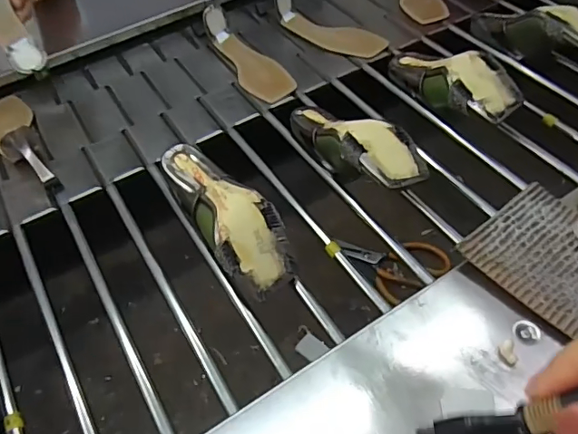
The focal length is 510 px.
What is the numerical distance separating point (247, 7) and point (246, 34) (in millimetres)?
67

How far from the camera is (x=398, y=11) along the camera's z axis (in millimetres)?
921

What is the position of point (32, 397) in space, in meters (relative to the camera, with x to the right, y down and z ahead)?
(-0.354, 0.249, 0.713)

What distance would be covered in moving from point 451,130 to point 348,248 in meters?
0.243

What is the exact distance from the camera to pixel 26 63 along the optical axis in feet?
2.359

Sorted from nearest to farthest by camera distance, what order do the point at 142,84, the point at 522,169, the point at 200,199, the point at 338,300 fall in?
the point at 200,199
the point at 522,169
the point at 338,300
the point at 142,84

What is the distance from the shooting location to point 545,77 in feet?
2.549

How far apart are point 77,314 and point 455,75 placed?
2.150 feet

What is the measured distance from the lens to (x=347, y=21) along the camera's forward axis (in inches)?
36.24

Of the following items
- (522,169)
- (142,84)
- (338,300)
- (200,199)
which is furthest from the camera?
(142,84)

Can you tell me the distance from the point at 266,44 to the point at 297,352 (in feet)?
1.737

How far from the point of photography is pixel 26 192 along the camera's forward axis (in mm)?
717

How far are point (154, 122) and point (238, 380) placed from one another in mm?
406

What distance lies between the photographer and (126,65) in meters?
0.887

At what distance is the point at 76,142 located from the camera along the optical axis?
0.769 metres

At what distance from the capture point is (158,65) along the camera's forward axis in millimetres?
883

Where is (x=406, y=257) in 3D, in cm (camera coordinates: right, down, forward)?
(14.0, 4.8, 59.8)

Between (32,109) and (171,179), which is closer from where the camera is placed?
(171,179)

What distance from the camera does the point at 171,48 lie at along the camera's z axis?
904mm

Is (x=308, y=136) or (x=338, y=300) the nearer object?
(x=308, y=136)

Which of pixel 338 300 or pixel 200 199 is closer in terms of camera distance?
pixel 200 199

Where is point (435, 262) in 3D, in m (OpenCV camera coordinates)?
(0.222, 0.068, 0.761)

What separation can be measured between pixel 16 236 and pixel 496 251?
589mm
